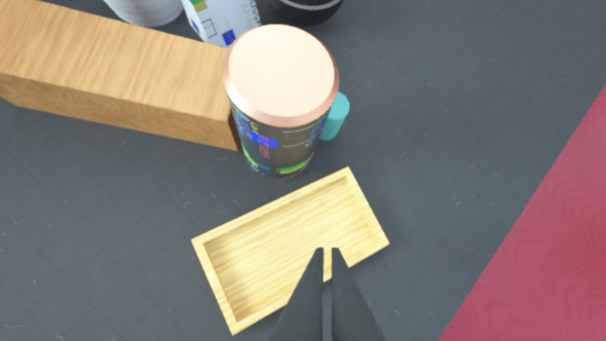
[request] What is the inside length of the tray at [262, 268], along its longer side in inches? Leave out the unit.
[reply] 5.4
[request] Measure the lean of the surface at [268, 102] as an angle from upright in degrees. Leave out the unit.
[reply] 90
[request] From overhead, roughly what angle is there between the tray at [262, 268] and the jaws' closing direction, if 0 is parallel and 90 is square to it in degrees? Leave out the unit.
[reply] 28
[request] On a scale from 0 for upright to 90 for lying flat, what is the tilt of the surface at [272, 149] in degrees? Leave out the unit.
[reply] 0
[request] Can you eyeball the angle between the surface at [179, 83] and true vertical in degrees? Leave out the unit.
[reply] 90
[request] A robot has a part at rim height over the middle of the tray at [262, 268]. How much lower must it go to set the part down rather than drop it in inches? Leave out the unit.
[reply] 0.4
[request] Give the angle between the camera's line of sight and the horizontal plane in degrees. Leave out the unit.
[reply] 73
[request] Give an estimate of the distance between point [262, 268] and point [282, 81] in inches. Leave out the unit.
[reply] 6.2
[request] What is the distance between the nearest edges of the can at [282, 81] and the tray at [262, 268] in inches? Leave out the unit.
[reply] 0.6
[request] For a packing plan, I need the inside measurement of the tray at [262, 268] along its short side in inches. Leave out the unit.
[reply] 2.7
